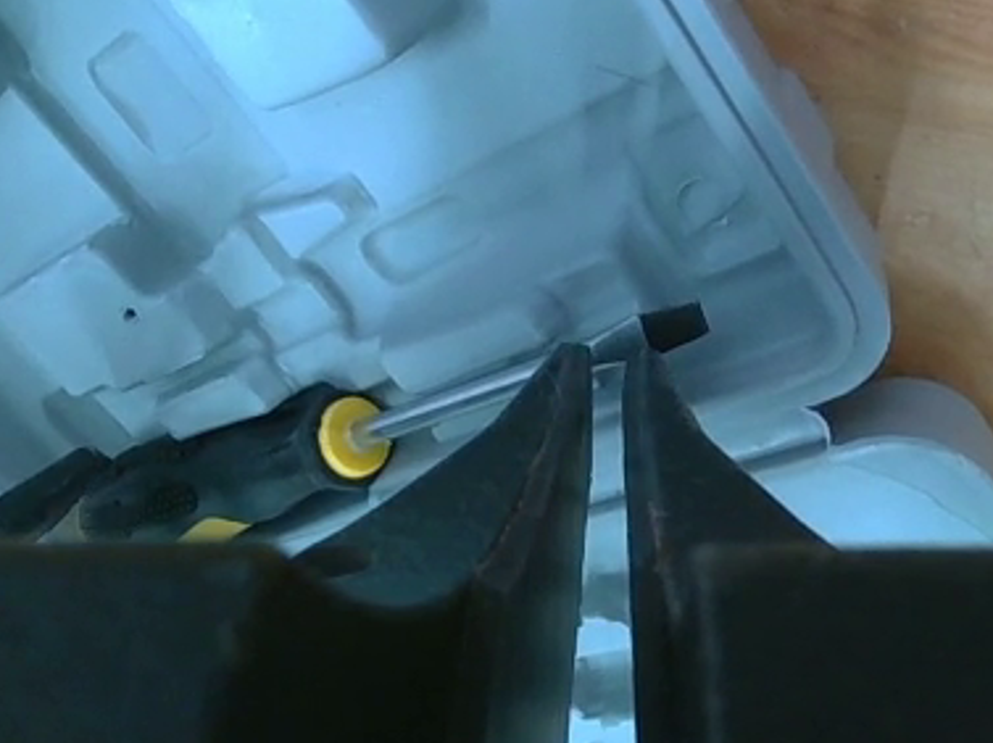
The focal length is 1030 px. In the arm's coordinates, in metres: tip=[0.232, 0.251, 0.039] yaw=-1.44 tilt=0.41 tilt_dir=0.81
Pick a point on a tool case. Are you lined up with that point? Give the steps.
Tool case: at (317, 48)
Spot straight below the gripper: (632, 323)
Offset right in the image ~ -0.042 m
Offset up in the image ~ 0.044 m
Image right, in the arm's axes = (cos(yaw), sin(yaw)) = (cos(-1.44), sin(-1.44)) = (0.130, -0.991)
Image up, in the arm's axes = (-sin(yaw), cos(yaw)) = (0.991, 0.130)
Move = offset right * image right + offset up * image up = -0.042 * (0.130, -0.991) + 0.044 * (0.991, 0.130) = (0.038, 0.047) m
New position = tip + move = (0.232, 0.251) + (0.038, 0.047) = (0.270, 0.298) m
Length of the move = sqrt(0.038**2 + 0.047**2) = 0.060 m
Lined up (within 0.02 m)? 0.060 >= 0.02, so no
